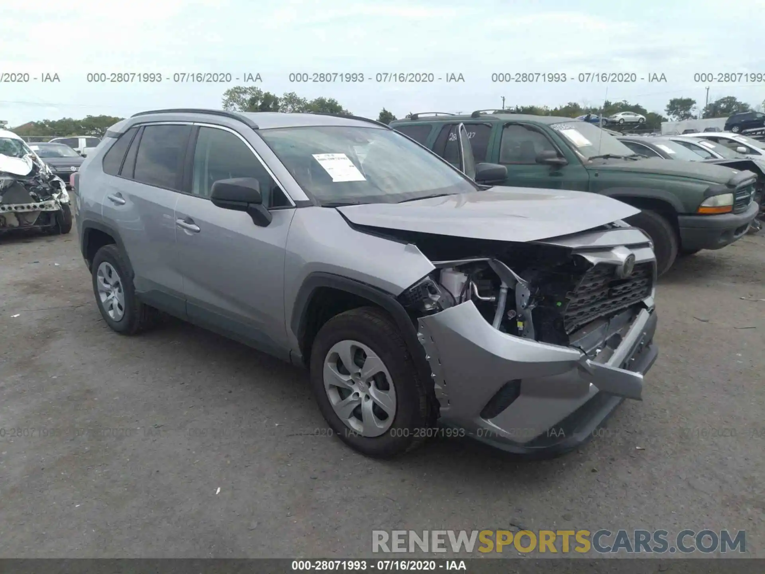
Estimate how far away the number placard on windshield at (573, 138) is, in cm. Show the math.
Edges: (557, 128), (593, 145)
True size ≈ 47.4 cm
Size in pixels = sqrt((593 - 557)^2 + (145 - 128)^2) = 40 px
Focal length ≈ 610 px
Depth = focal length * true size / size in pixels = 610 * 47.4 / 40 = 722.9 cm
